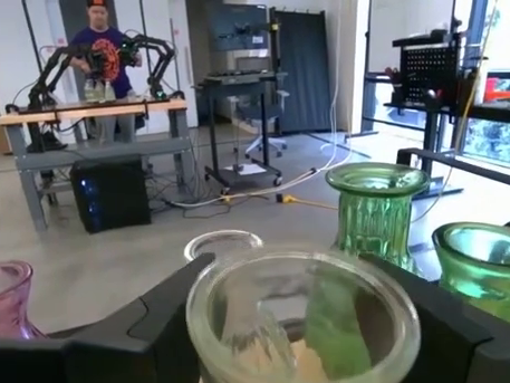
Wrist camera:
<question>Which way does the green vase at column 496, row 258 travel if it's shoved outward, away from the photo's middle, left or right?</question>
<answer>Right</answer>
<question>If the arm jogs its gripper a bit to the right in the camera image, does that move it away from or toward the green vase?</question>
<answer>Toward</answer>
